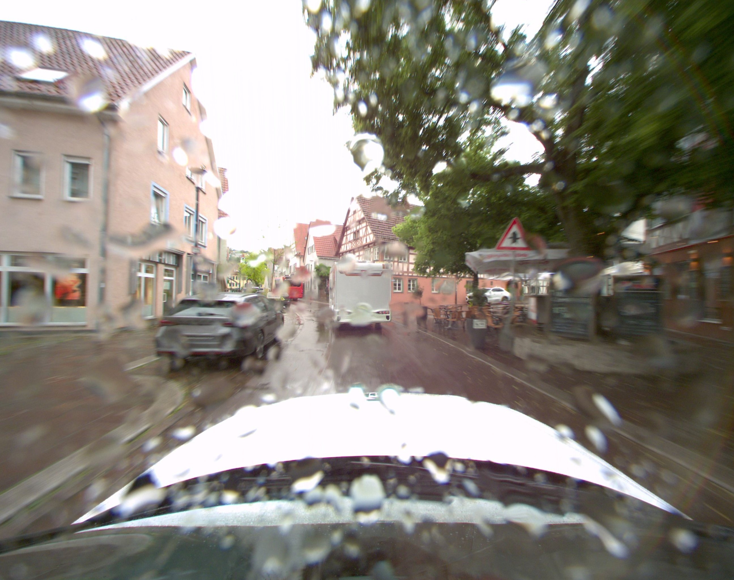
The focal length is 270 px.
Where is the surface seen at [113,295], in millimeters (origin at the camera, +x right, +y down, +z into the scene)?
(-7652, 207, 8121)

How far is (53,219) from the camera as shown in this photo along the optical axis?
25.7 feet

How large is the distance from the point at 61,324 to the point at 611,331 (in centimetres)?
1406

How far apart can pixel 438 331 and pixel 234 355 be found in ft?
22.3

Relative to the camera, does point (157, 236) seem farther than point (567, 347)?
Yes

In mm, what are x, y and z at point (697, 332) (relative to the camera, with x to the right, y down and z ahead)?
(10369, 1392, 8767)

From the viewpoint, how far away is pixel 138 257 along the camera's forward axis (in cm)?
892

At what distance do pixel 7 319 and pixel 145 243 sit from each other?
380cm

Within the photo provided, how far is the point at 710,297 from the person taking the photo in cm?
829

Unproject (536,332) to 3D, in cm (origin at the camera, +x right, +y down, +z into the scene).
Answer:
(391, 104, 654)

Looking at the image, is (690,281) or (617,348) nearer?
(617,348)

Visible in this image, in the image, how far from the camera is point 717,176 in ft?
13.1

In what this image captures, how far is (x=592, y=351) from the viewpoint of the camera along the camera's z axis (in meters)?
4.89

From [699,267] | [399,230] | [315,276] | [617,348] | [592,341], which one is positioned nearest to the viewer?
[617,348]

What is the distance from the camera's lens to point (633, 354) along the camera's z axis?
466 centimetres

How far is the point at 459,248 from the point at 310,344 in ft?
27.2

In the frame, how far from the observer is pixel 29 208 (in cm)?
769

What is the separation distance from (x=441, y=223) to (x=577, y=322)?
6.59 meters

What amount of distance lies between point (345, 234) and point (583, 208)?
24312 mm

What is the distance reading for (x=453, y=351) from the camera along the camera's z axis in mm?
6633

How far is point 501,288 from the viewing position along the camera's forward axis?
27.1m

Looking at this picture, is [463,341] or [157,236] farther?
[157,236]

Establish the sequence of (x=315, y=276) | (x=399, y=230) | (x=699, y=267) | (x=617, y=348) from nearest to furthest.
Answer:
(x=617, y=348)
(x=699, y=267)
(x=399, y=230)
(x=315, y=276)
